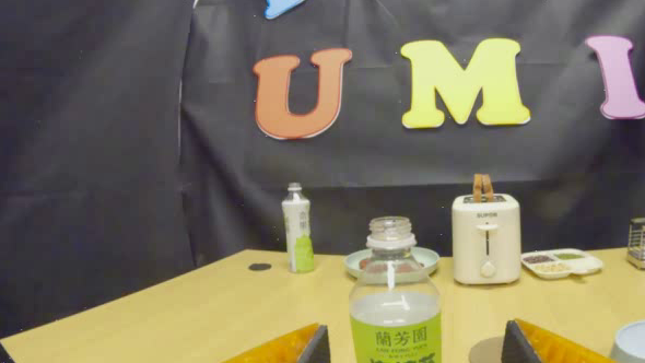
Q1. Tell me the distance from the viewpoint to pixel (529,285). In inches, please.
A1. about 20.0 in

Q2. I need to know: is pixel (611,62) over 11 in from the camera?
A2. yes

Q3. Using depth, how far is pixel (529,285) from pixel (468,34) (inches)?
A3. about 31.1 in

Q4. Would you say pixel (461,307) lies more than 50 in from where the camera is?
A4. no

Q5. What depth does the camera see pixel (612,126) at (inches)?
A5. about 27.2 in

